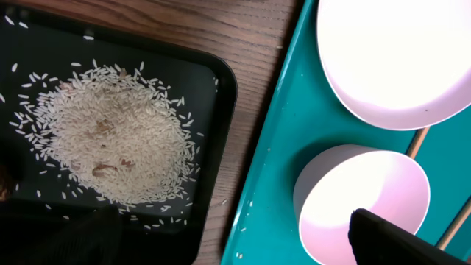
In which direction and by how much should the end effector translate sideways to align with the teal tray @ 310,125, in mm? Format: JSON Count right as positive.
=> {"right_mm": 69}
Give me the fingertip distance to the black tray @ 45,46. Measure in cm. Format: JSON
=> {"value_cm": 19}
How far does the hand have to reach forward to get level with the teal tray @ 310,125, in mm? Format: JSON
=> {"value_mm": 132}
